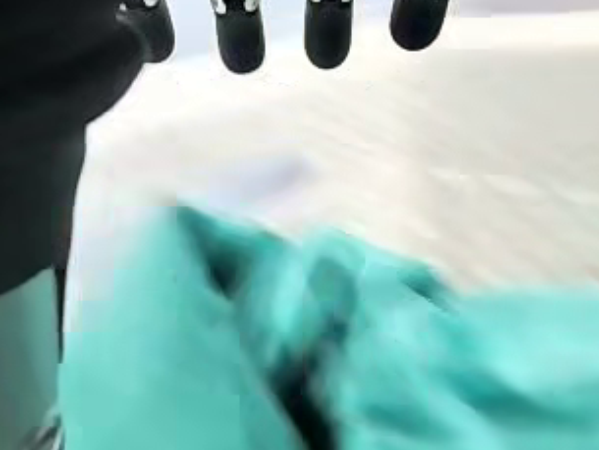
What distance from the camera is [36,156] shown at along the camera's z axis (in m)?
0.056

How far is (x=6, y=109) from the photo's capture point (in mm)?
51

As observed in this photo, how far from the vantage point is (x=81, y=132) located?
63mm

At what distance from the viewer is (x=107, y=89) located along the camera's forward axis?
0.206 ft

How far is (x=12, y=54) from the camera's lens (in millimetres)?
51

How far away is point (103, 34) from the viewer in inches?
2.36
